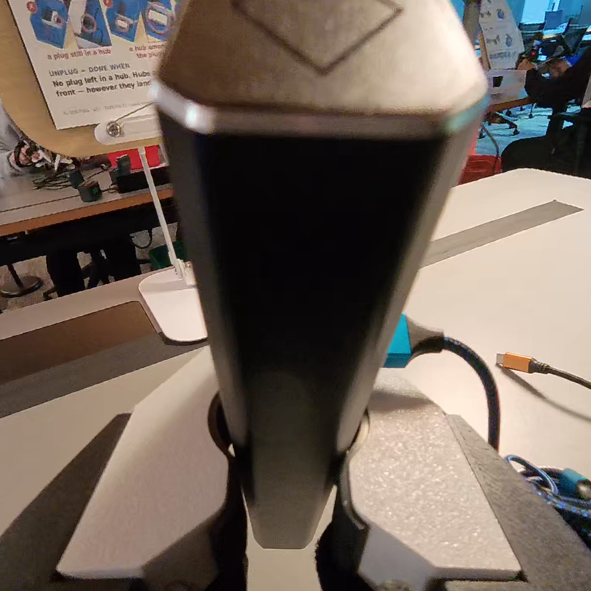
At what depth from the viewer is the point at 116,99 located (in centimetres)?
40.4

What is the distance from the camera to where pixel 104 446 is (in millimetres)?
80

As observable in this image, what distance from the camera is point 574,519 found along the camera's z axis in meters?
0.19

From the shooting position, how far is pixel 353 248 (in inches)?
1.85

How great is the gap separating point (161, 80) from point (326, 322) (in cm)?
3.0

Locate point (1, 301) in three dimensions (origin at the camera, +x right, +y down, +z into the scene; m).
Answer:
(-1.760, 0.077, 2.505)

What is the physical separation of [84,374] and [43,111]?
0.22 meters

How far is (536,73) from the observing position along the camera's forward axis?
2.31 meters

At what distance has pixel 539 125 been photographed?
5011 millimetres

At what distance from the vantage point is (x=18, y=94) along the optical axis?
0.38 metres

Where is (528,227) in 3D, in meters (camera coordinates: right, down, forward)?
(0.290, -0.073, 0.552)

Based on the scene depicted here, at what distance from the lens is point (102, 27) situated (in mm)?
391

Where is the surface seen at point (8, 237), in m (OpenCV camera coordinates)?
(-0.985, -0.171, 1.478)

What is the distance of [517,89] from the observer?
7.927 ft
